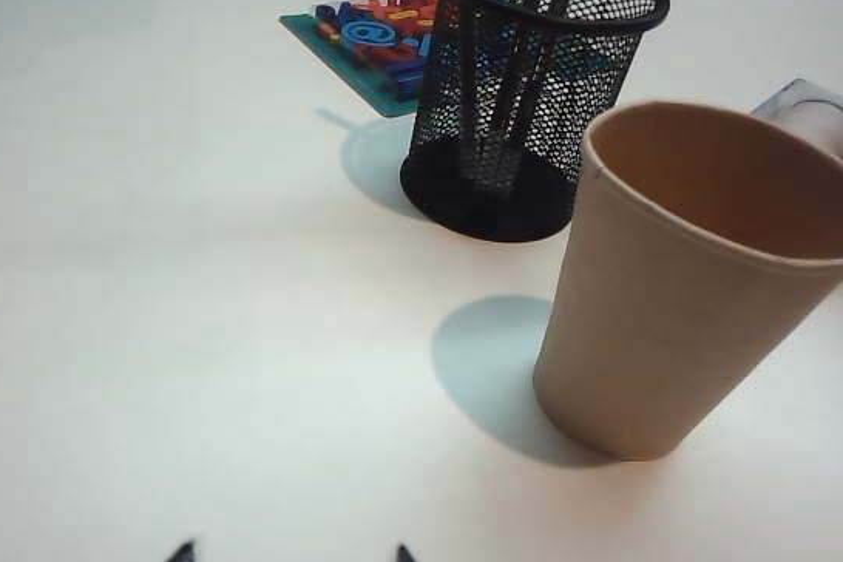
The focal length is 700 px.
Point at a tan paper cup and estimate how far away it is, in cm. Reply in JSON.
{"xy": [704, 250], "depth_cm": 16.1}
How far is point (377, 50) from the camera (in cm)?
40.2
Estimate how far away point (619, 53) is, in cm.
25.4
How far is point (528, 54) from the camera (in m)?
0.250
